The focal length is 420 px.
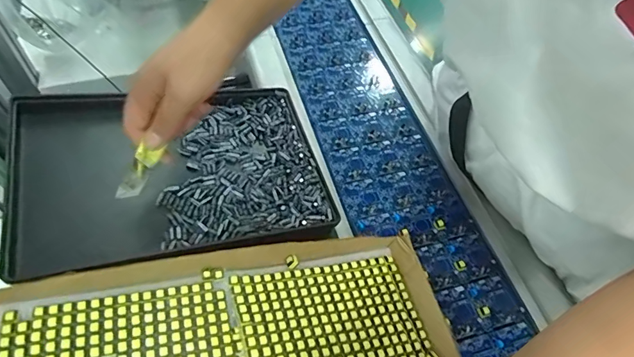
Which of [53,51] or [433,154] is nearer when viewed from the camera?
[433,154]

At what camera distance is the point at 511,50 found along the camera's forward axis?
9.49 inches

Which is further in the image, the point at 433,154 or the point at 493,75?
the point at 433,154

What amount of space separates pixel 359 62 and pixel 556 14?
0.415 m

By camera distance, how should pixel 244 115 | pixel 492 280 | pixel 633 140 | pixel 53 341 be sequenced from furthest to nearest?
1. pixel 244 115
2. pixel 492 280
3. pixel 53 341
4. pixel 633 140

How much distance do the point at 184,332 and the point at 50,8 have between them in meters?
0.585

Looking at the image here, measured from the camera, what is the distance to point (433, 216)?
1.556ft

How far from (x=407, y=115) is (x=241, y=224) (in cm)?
27.3

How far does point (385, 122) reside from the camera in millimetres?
548

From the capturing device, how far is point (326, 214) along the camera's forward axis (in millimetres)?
430

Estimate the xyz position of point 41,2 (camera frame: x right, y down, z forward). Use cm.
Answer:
(-41.1, -26.1, 62.9)

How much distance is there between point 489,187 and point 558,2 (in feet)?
0.751

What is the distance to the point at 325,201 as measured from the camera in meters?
0.435

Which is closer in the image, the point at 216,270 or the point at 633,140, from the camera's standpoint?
the point at 633,140

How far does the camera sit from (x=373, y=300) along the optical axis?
38.4 centimetres

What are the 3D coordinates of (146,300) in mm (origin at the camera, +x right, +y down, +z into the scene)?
(-137, 98, 336)

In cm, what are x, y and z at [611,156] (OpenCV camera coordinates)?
(15.1, -1.1, 21.7)

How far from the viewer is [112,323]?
0.319 m

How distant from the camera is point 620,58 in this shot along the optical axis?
188mm

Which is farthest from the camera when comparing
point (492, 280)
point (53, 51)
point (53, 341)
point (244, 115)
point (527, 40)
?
point (53, 51)

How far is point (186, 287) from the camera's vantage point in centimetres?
34.9

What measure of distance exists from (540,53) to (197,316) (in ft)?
0.988

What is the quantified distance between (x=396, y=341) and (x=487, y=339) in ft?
0.341
